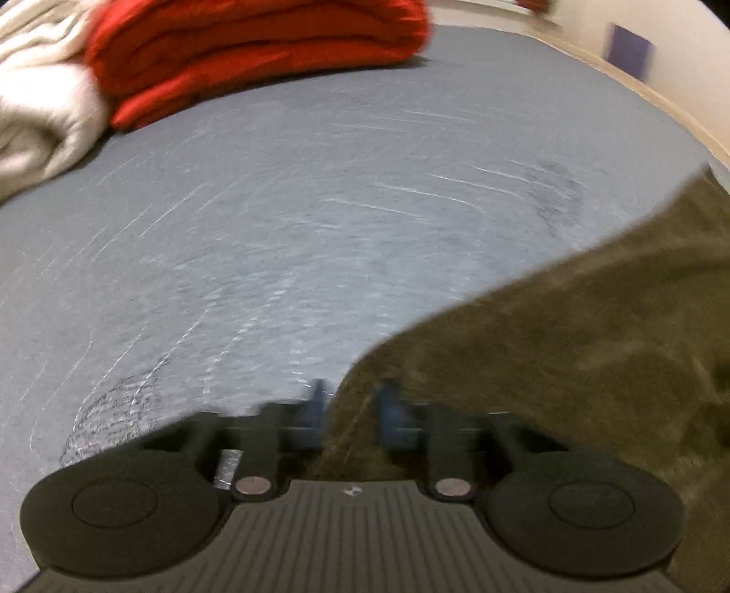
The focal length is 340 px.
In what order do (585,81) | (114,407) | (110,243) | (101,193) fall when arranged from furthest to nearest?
(585,81), (101,193), (110,243), (114,407)

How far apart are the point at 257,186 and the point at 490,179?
0.761 feet

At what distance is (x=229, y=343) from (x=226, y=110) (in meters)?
0.408

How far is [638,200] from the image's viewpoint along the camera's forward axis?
0.309 metres

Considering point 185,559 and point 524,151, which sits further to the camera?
point 524,151

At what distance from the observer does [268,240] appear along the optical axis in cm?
26.5

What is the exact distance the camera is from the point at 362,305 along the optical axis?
228 millimetres

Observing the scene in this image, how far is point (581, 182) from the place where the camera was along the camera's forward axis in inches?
12.54

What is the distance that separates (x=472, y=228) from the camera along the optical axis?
0.882 feet

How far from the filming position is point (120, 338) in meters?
0.215

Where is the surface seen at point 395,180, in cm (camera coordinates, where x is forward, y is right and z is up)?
(30.8, 3.9, 11.7)

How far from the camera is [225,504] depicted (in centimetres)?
5.6

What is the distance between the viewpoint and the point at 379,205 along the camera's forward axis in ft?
0.938

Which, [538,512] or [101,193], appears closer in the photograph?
[538,512]

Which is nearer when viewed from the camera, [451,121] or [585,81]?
[451,121]

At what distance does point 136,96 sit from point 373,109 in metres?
0.387

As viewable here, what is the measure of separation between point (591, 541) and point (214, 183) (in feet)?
1.232

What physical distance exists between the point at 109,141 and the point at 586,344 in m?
0.699

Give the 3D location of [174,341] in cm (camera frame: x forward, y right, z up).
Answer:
(21.4, -12.5, -2.5)

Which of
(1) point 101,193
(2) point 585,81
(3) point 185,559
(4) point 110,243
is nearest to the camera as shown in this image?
(3) point 185,559

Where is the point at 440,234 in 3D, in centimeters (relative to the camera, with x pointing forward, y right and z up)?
(26.5, 7.0, 5.7)

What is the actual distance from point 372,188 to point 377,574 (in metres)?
0.301

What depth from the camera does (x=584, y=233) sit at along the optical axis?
26.8cm
